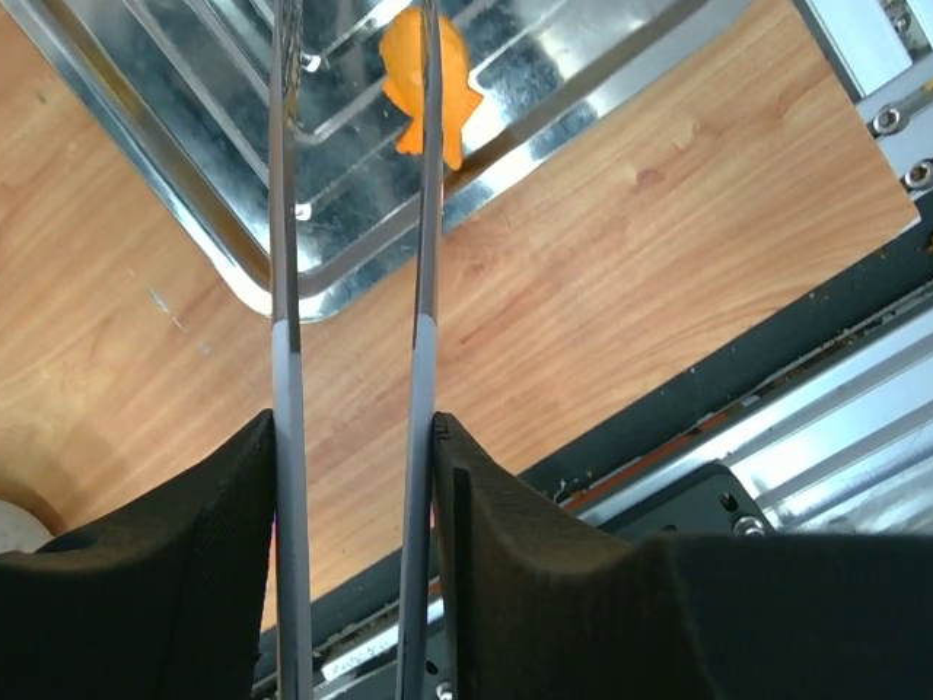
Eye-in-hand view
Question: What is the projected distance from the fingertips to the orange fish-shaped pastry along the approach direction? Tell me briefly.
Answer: I'd say 167 millimeters.

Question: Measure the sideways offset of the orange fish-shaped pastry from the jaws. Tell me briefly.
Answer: Just about 12 millimeters right.

